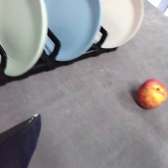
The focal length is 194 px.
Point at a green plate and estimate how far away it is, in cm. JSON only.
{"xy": [14, 22], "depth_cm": 40.4}
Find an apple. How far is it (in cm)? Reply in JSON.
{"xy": [152, 94], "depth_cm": 47.2}
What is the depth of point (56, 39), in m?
0.439
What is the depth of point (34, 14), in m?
0.366
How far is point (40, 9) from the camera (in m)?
0.343
